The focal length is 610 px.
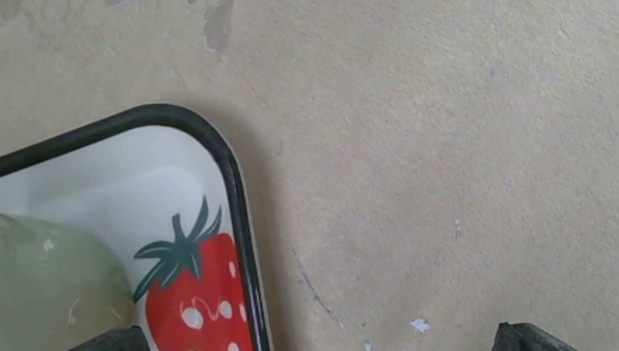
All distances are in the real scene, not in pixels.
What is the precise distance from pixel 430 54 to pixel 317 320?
10.7 centimetres

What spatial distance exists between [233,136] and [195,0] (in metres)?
0.065

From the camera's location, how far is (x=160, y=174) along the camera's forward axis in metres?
0.254

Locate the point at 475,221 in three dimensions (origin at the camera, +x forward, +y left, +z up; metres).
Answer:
(0.206, -0.058, -0.016)

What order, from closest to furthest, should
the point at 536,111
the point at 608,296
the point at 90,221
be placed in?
the point at 608,296 < the point at 536,111 < the point at 90,221

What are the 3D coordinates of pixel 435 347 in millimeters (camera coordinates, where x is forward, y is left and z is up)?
(202, -44, -60)

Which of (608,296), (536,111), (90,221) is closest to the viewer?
(608,296)

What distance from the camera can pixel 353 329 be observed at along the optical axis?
21.5cm

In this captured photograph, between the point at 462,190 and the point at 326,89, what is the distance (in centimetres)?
6.7

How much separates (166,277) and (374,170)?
0.095 meters

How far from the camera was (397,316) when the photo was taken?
0.688 ft

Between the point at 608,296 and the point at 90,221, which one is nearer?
the point at 608,296

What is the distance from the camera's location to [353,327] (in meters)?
0.215

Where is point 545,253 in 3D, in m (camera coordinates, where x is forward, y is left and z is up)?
(0.194, -0.079, -0.026)

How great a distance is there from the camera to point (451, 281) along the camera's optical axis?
0.205 meters

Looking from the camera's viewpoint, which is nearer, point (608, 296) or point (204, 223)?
point (608, 296)

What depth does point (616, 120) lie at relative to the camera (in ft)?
0.635

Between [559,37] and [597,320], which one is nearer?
[597,320]

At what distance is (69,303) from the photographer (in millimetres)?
215

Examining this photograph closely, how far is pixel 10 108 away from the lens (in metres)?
0.305

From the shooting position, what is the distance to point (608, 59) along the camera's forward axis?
7.81 inches

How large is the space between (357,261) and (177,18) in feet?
0.442

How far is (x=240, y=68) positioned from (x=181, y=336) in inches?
4.38
